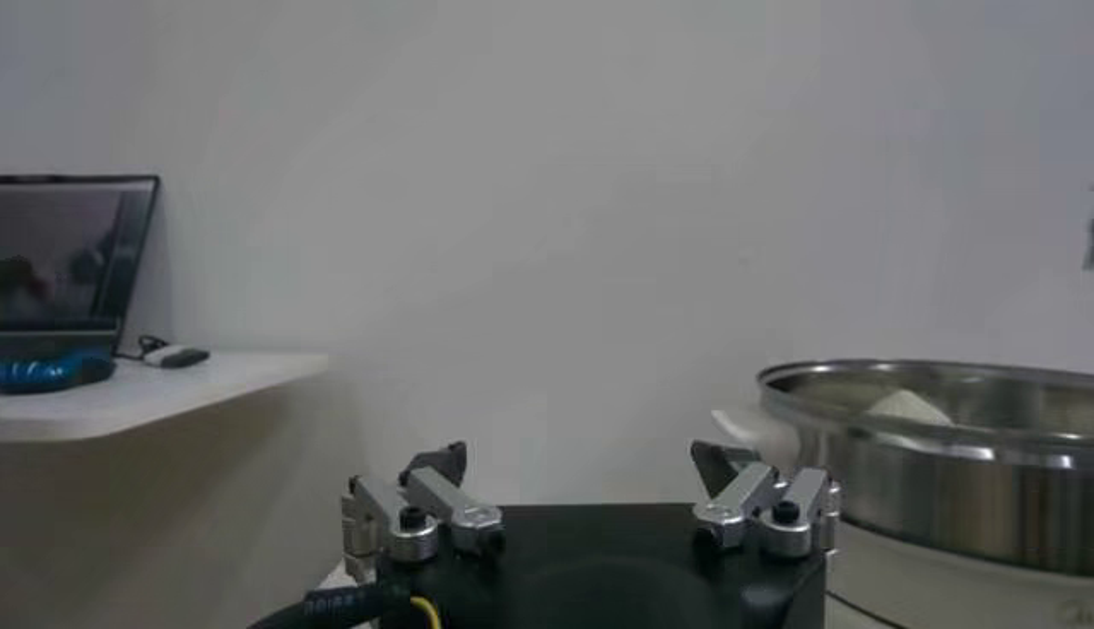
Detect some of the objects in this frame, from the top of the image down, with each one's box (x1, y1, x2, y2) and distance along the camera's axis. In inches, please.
laptop: [0, 174, 159, 361]; 27.9 in
stainless steel pot: [757, 359, 1094, 576]; 11.6 in

